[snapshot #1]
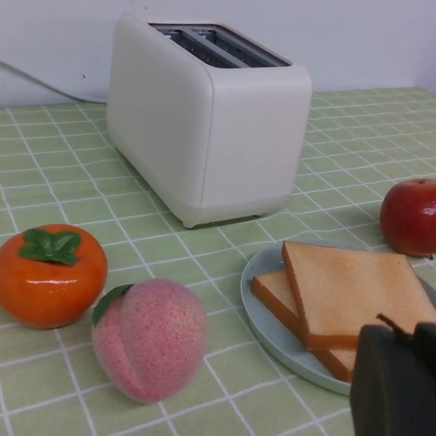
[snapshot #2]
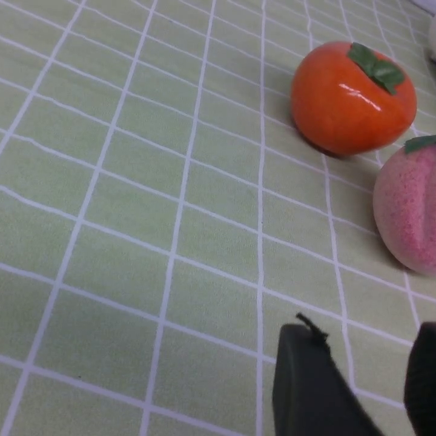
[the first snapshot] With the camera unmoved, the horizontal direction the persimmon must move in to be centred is right.
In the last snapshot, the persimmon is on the right.
